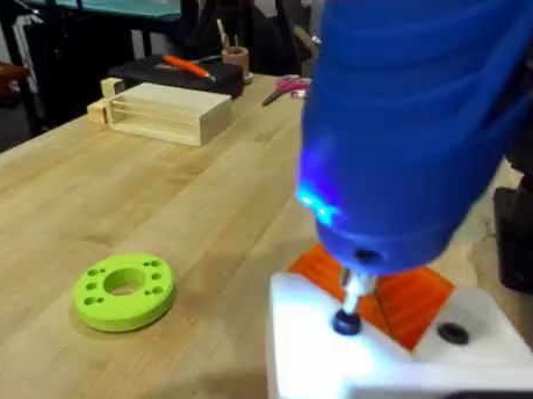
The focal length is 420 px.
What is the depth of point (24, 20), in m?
2.343
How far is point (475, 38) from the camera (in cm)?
8.9
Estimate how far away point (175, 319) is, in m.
0.375
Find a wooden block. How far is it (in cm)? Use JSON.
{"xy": [159, 111], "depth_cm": 70.2}
